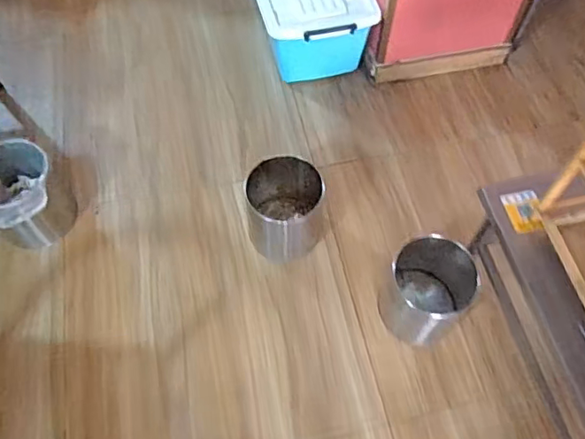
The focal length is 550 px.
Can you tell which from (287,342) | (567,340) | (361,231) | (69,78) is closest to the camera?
(567,340)

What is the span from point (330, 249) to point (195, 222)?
1.305 ft

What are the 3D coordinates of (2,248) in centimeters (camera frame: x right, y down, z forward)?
(-79.9, 7.7, 153.6)

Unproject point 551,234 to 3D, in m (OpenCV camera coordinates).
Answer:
(0.505, 0.029, 1.050)

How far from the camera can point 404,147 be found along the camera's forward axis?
5.609ft

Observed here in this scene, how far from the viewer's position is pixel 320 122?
1762mm

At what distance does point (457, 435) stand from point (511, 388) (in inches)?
7.55

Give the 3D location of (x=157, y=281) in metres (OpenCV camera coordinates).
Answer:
(-0.371, 0.167, 1.526)

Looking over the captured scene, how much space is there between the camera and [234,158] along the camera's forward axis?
1670mm

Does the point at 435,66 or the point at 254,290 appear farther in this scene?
the point at 435,66

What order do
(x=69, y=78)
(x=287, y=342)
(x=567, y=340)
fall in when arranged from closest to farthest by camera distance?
(x=567, y=340) → (x=287, y=342) → (x=69, y=78)

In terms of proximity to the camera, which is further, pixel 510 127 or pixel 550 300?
pixel 510 127

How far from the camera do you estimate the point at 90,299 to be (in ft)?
4.922

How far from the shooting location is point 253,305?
148.8 cm

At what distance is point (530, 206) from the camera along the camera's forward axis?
3.588 ft

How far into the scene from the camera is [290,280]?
152.1cm

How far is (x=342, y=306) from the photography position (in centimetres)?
149.7

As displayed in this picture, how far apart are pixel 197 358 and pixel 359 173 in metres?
0.709

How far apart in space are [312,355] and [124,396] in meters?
0.475

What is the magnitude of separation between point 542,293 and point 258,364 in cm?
71.5

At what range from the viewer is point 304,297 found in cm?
149.7

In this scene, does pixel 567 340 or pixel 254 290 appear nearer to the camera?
pixel 567 340

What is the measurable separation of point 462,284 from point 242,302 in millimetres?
575
